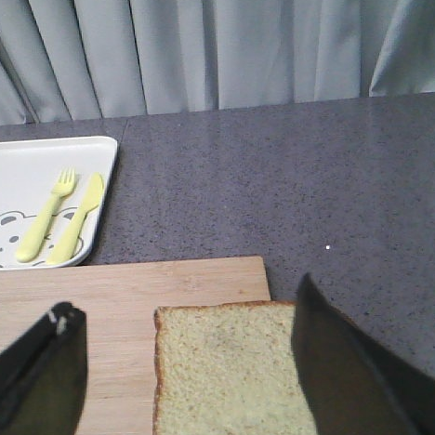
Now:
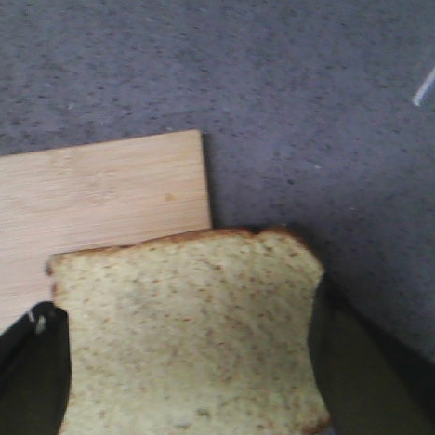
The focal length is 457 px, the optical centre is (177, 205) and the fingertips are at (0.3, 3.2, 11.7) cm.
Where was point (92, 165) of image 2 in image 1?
[186, 271]
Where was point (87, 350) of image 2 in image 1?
[181, 366]
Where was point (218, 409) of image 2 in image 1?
[285, 413]
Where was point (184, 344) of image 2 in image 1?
[255, 367]
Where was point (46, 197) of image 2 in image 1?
[153, 286]
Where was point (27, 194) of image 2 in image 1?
[140, 284]
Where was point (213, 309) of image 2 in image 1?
[277, 347]
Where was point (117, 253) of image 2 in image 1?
[205, 309]
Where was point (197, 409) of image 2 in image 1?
[267, 412]
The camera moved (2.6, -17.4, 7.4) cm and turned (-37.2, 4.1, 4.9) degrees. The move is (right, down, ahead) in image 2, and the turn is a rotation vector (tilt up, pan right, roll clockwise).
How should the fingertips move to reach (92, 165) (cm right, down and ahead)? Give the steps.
Match in image 1: (186, 271)
Lens distortion: small
Without the rotation = (186, 271) rotated by (37.2, -4.1, -4.9) degrees = (143, -48)
Disparity in y = -48 - 165 = -213 px
Pixels from centre = -48 - 205 = -253 px
Depth = (focal length * move down - pixels from centre * move ahead) / disparity = (457 * (-17.4) - (-253) * 7.4) / (-213) = (-7951.8 - (-1872.2)) / (-213) = -6079.6 / (-213) = 28.5 cm
Right of the camera = (x - centre x) * depth / focal length = (92 - 177) * 28.5 / 457 = -5.3 cm
Down from the camera = (y - centre y) * depth / focal length = (165 - 205) * 28.5 / 457 = -2.5 cm
Offset = (right, down, depth) - fingertips = (-5.3, -2.5, 28.5) - (0.3, 3.2, 11.7) = (-5.6, -5.7, 16.8) cm
Between the fingers? no
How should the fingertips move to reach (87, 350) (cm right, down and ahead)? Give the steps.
Match in image 1: (181, 366)
Lens distortion: small
Without the rotation = (181, 366) rotated by (37.2, -4.1, -4.9) degrees = (148, 59)
Disparity in y = 59 - 350 = -291 px
Pixels from centre = 59 - 205 = -146 px
Depth = (focal length * move down - pixels from centre * move ahead) / disparity = (457 * (-17.4) - (-146) * 7.4) / (-291) = (-7951.8 - (-1080.4)) / (-291) = -6871.4 / (-291) = 23.6 cm
Right of the camera = (x - centre x) * depth / focal length = (87 - 177) * 23.6 / 457 = -4.6 cm
Down from the camera = (y - centre y) * depth / focal length = (350 - 205) * 23.6 / 457 = 7.5 cm
Offset = (right, down, depth) - fingertips = (-4.6, 7.5, 23.6) - (0.3, 3.2, 11.7) = (-4.9, 4.3, 11.9) cm
Between the fingers? no
